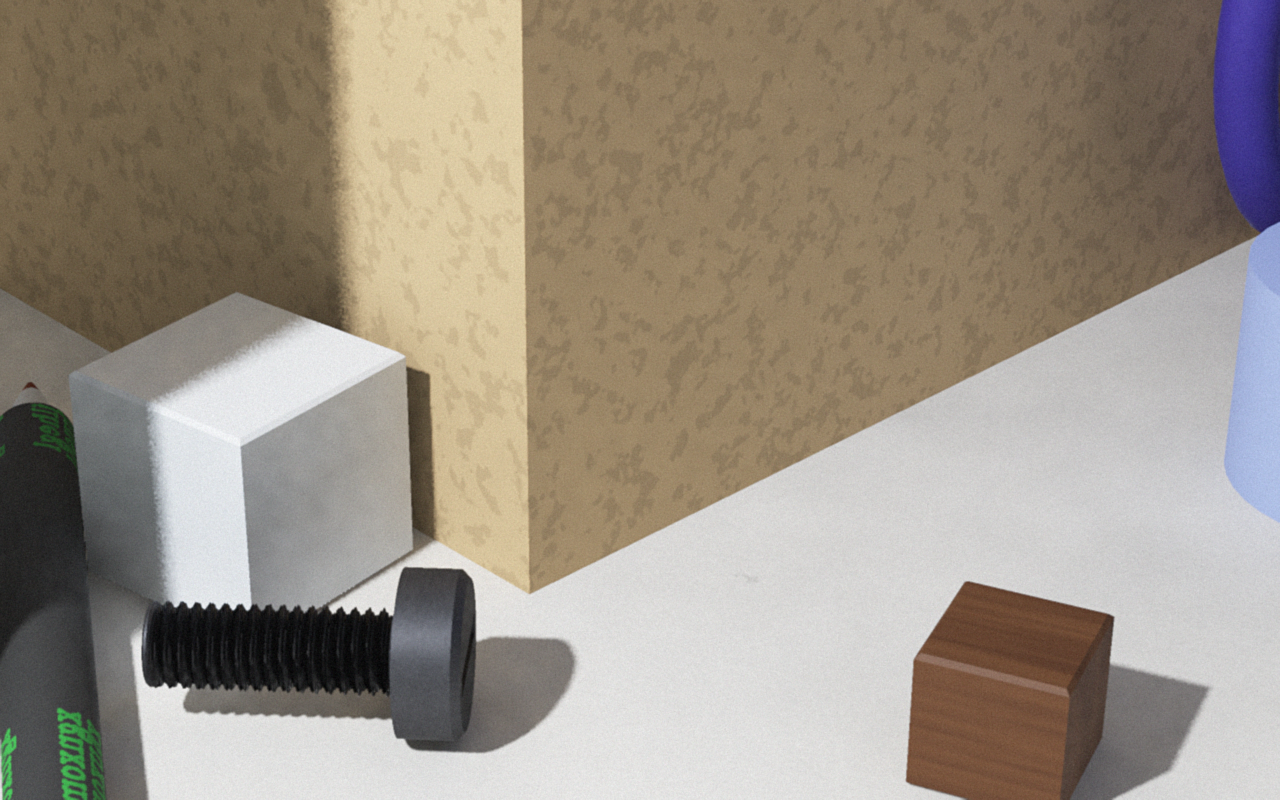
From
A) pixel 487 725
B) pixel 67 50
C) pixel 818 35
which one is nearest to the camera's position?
pixel 487 725

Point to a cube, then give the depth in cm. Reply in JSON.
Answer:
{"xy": [1008, 696], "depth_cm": 34.8}

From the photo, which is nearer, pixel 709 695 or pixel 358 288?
pixel 709 695

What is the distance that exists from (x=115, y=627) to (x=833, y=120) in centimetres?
12.9

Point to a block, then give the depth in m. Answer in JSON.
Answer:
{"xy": [243, 459], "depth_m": 0.374}

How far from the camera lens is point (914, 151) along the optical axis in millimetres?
430

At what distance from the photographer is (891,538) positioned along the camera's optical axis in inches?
16.39

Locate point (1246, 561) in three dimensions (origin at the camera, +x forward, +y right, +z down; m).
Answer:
(0.411, 0.090, 0.024)

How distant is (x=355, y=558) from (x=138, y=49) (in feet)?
0.298

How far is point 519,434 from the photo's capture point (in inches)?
15.37

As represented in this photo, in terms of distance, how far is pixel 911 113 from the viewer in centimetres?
42.6

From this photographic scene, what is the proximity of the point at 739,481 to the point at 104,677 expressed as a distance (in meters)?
0.103

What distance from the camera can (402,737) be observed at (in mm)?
363

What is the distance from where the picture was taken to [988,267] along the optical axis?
45.5 centimetres

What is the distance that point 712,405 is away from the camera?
416 millimetres

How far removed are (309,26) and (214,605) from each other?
8.5 cm

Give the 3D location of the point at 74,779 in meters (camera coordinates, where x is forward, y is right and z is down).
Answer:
(0.340, -0.069, 0.047)

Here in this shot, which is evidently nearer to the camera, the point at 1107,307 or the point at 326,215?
the point at 326,215

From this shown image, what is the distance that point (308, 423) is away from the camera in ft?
1.255
